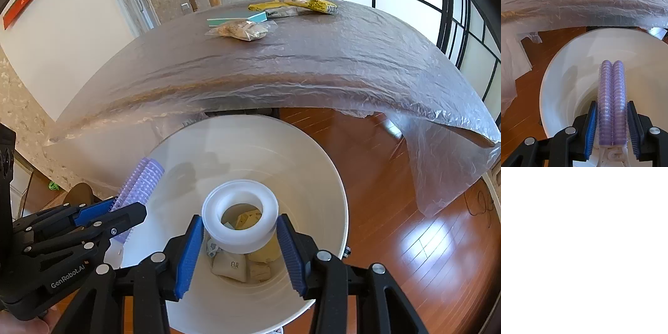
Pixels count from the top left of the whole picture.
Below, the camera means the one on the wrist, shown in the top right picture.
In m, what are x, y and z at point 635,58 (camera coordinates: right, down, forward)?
(0.099, -0.048, 0.247)

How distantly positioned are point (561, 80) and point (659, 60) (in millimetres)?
183

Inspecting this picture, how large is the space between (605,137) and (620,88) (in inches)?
1.68

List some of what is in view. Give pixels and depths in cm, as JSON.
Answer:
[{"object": "white bin", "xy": [560, 88], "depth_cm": 21.8}]

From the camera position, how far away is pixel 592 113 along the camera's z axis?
0.102 metres

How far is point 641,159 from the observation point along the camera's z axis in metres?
0.064

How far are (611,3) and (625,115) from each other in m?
0.104

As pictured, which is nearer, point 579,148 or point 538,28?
point 579,148

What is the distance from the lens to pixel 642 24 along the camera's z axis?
11.7 cm

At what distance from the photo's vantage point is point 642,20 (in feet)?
0.380

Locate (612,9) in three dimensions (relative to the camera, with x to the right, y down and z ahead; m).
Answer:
(0.024, -0.070, 0.112)

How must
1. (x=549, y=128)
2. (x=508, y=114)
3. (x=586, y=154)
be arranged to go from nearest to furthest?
(x=586, y=154), (x=549, y=128), (x=508, y=114)

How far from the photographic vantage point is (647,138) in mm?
70

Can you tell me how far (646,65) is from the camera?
245mm

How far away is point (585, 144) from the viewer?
7.4 cm

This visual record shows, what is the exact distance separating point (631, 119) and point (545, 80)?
0.453 feet

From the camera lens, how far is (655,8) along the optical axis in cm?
11.5

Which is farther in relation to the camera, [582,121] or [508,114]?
[508,114]
